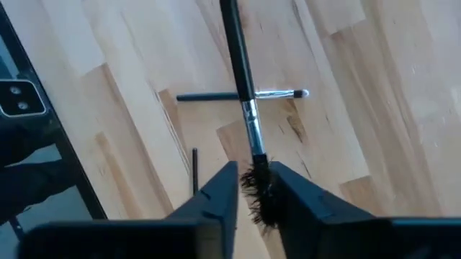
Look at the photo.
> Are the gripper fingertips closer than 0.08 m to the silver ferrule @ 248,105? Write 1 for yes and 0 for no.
1
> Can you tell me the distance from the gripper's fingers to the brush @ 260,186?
0.7 in
